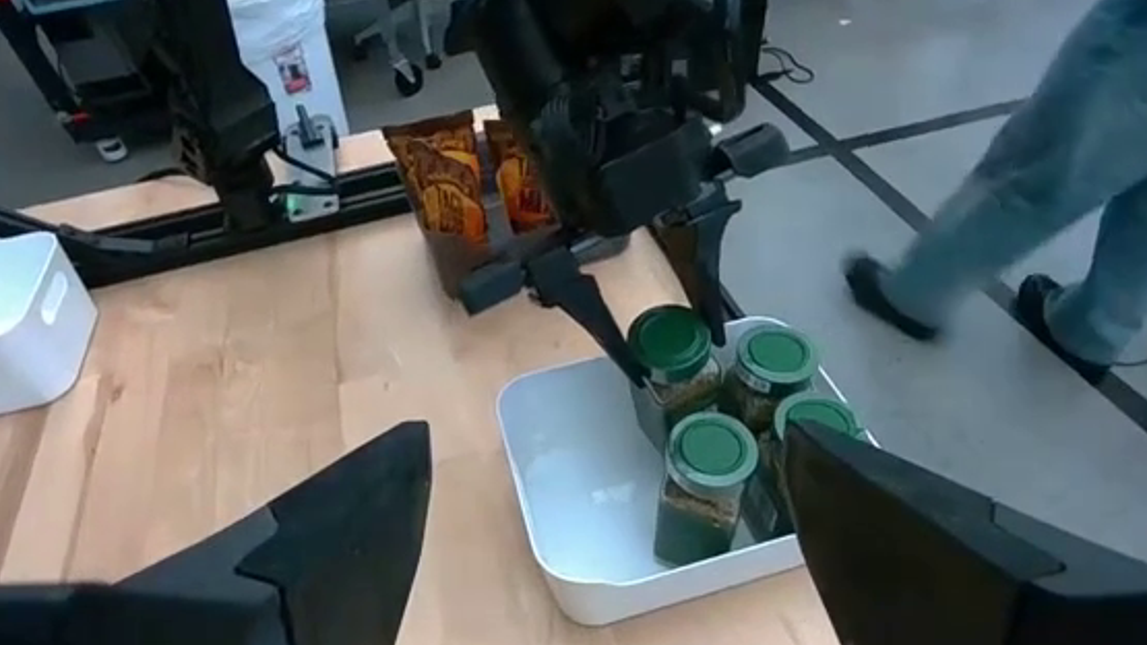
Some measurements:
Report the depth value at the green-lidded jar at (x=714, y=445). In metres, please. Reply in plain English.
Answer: The green-lidded jar at (x=714, y=445) has a depth from the camera of 0.335 m.
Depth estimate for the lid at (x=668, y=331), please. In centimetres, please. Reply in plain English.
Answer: The lid at (x=668, y=331) sits 36.4 cm from the camera.
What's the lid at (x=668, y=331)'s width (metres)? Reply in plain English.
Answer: The estimated width of the lid at (x=668, y=331) is 0.042 m.
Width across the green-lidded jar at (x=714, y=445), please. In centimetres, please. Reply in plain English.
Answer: The width across the green-lidded jar at (x=714, y=445) works out to 4.0 cm.
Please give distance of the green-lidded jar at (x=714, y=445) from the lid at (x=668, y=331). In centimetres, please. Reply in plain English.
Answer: As the crow flies, the green-lidded jar at (x=714, y=445) to the lid at (x=668, y=331) is 6.6 cm.
